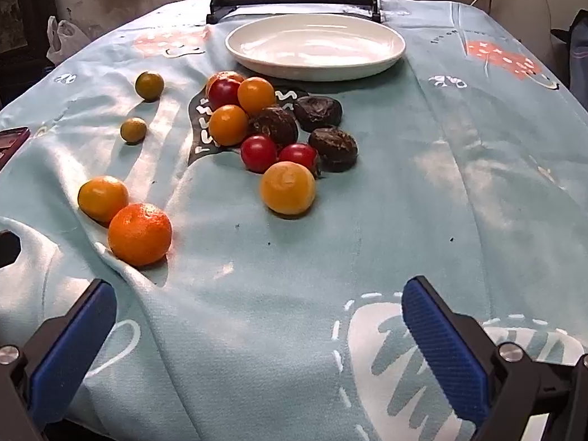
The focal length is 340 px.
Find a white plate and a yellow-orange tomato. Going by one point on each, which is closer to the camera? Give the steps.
White plate: at (322, 48), depth ≈ 48.4 cm
Yellow-orange tomato: at (288, 184), depth ≈ 23.5 cm
Depths: 23.5 < 48.4
Answer: yellow-orange tomato
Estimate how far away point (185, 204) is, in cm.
26.8
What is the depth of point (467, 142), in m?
0.285
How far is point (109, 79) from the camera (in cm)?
49.0
